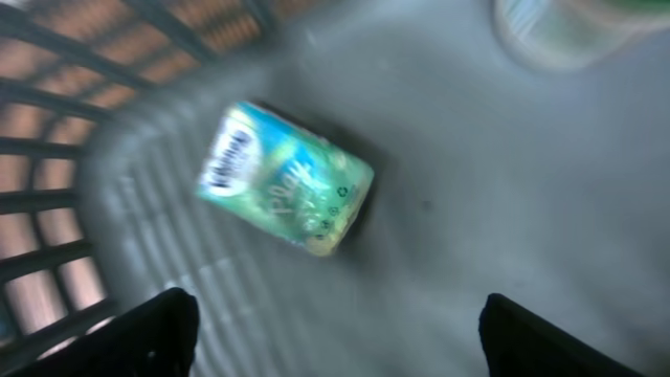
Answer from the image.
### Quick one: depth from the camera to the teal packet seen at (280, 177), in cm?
roughly 15.5 centimetres

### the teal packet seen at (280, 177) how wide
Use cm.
roughly 5.1 centimetres

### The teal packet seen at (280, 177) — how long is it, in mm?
roughly 76 millimetres

